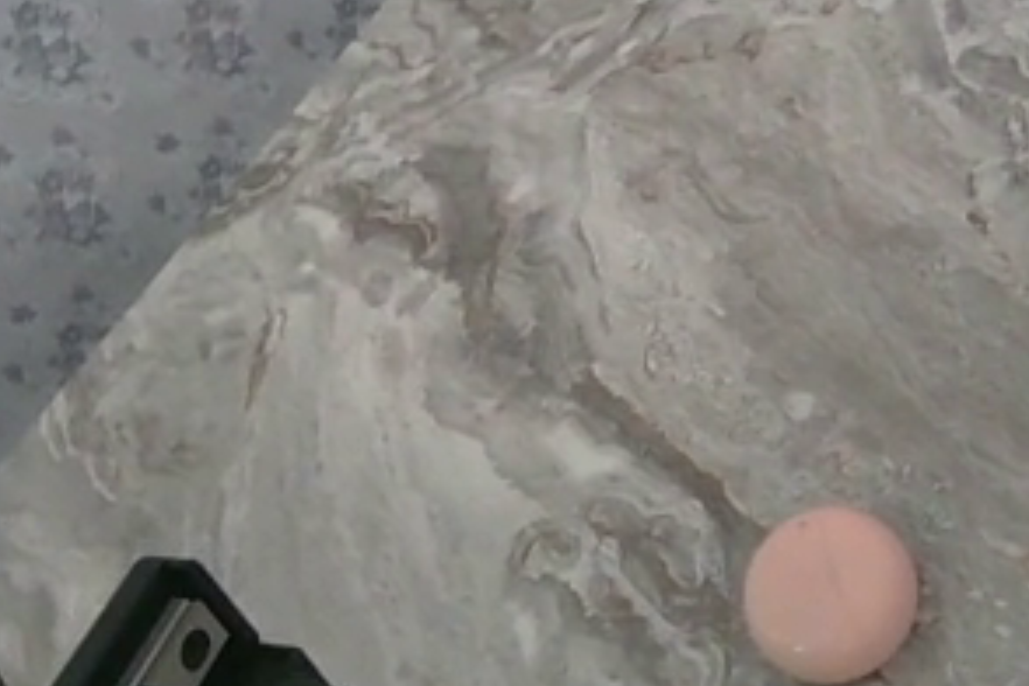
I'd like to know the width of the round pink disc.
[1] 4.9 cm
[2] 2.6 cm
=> [1]
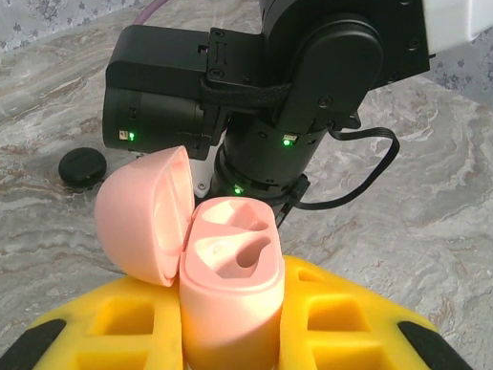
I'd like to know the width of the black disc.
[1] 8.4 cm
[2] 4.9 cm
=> [2]
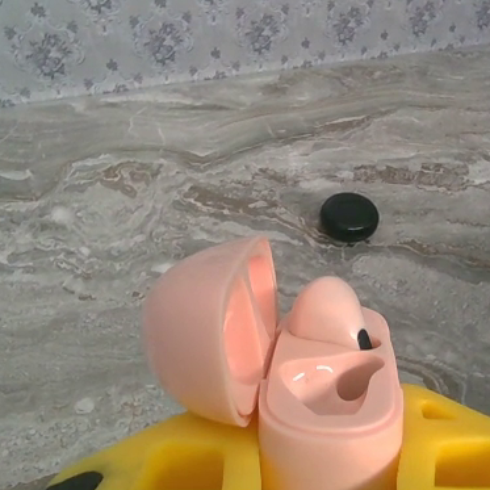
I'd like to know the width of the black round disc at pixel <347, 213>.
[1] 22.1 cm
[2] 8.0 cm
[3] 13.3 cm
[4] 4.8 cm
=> [4]
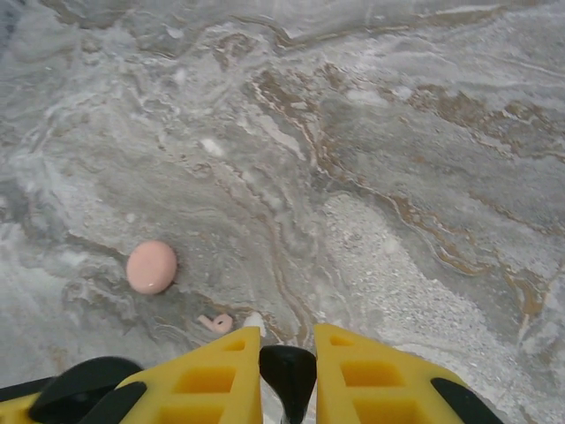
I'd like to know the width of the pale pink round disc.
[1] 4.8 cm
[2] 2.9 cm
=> [1]
